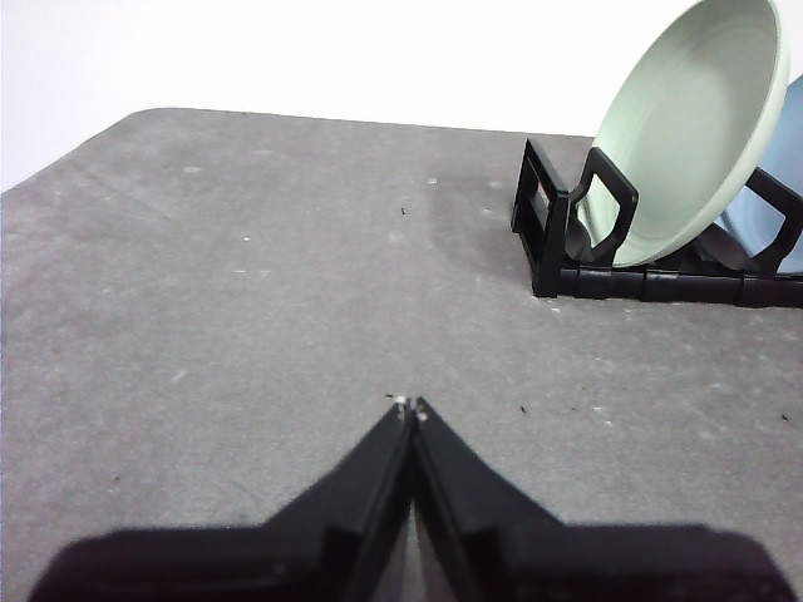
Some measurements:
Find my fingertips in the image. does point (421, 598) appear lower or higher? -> In the image, point (421, 598) appears lower than the fingertips.
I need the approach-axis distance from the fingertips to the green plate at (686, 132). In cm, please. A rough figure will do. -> 32 cm from the fingertips.
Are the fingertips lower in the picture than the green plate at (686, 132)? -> Yes.
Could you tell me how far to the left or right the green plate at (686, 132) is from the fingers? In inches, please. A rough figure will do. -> 8 in right.
